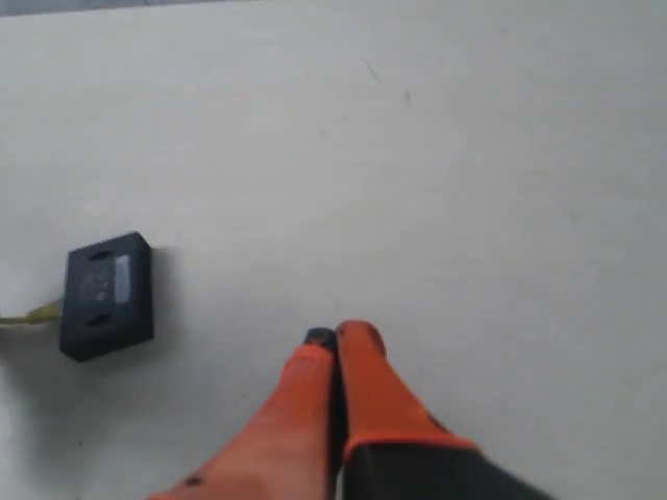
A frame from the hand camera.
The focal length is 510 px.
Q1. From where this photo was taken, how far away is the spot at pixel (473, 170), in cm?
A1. 37.3

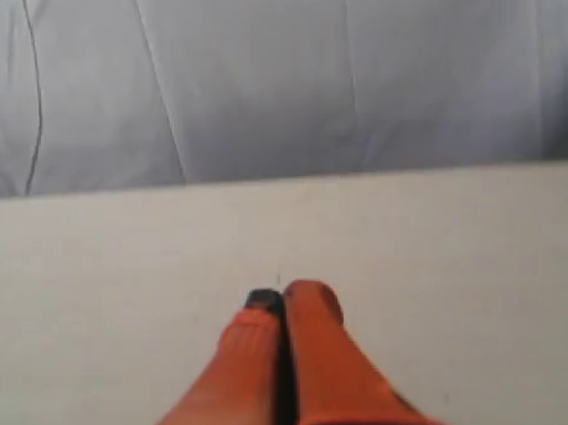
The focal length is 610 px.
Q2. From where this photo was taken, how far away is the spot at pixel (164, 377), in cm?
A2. 46.8

